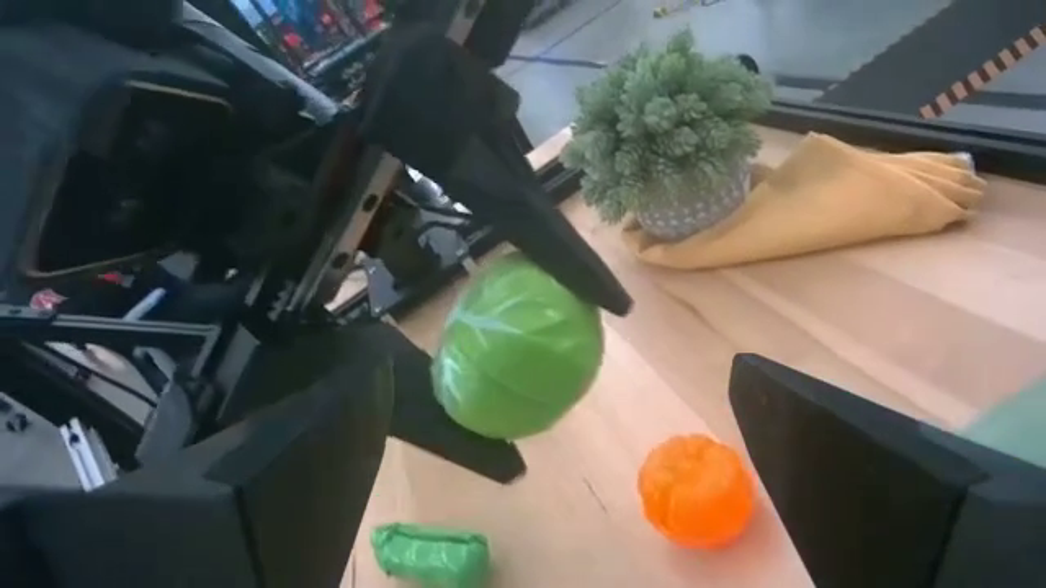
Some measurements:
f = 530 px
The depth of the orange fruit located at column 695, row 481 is 9.5 inches.
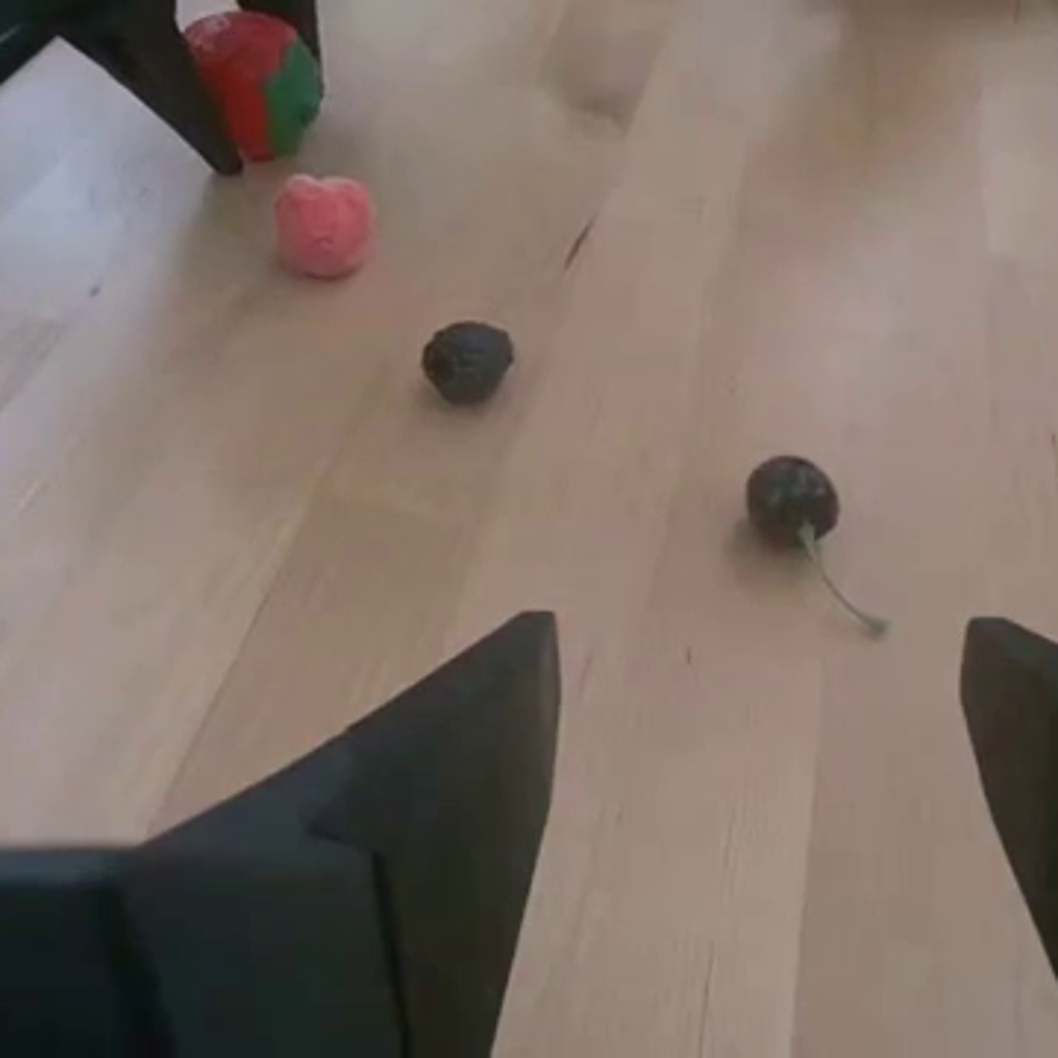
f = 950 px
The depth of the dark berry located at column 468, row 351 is 10.7 inches.
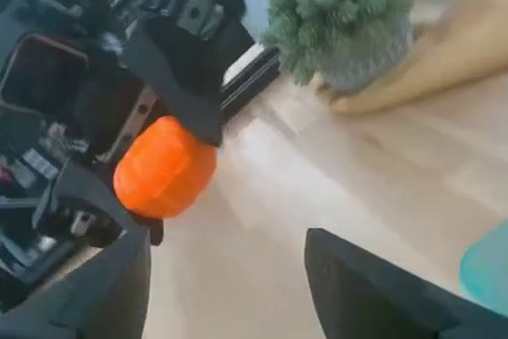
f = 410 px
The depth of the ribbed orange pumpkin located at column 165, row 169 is 7.4 inches.
